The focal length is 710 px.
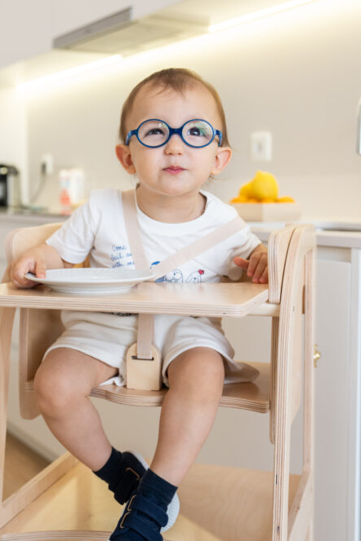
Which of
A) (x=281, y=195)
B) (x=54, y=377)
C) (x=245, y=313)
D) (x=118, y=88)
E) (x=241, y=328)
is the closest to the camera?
(x=245, y=313)

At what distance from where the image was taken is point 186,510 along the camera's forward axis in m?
1.08

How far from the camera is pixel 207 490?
115 centimetres

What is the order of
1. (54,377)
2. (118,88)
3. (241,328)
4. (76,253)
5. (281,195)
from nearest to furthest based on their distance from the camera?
(54,377) → (76,253) → (241,328) → (281,195) → (118,88)

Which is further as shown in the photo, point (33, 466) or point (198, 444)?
point (33, 466)

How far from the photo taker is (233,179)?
2.31m

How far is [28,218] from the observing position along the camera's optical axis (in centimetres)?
233

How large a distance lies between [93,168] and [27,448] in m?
1.16

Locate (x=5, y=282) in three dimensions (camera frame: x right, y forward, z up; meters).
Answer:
(-0.26, 1.06, -0.02)

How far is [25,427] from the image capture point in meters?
2.49

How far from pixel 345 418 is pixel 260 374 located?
25 cm

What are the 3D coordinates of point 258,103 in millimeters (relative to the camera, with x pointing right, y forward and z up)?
(241, 2194, 516)

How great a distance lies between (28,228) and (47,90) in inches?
94.7

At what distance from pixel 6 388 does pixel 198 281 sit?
328mm

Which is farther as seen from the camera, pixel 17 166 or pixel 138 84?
pixel 17 166

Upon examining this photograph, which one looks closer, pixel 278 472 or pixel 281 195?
pixel 278 472

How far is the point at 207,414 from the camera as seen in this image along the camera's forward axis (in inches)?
37.3

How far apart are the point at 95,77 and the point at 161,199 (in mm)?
1982

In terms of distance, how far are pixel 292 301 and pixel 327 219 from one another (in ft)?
3.55

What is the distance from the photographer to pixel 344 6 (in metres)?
1.92

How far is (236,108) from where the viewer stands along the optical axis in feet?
7.44

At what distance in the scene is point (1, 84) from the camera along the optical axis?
3.45 metres

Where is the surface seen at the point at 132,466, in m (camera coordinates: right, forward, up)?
(-0.07, 1.06, -0.29)
